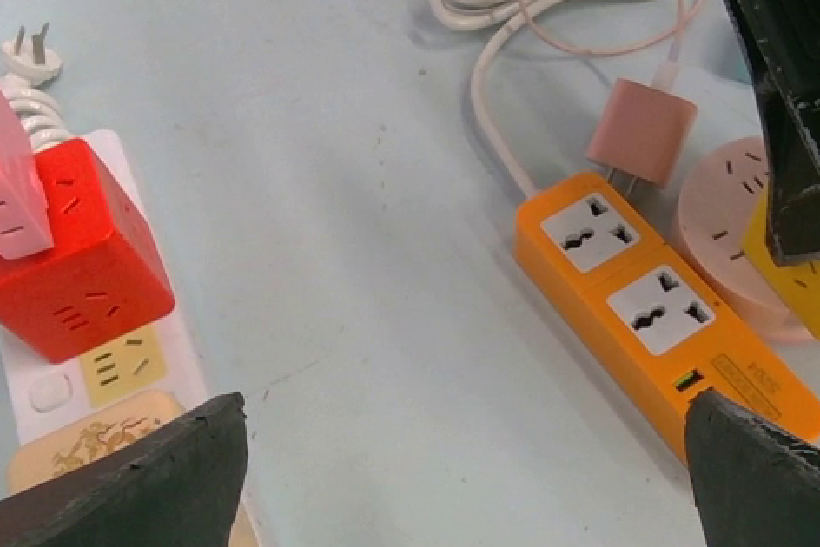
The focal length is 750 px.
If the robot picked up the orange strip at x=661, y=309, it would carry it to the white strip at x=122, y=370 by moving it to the left in the frame.
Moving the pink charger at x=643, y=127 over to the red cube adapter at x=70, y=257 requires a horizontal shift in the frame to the left.
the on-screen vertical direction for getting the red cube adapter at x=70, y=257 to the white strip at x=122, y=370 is down
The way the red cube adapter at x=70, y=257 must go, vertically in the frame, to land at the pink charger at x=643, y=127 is up.
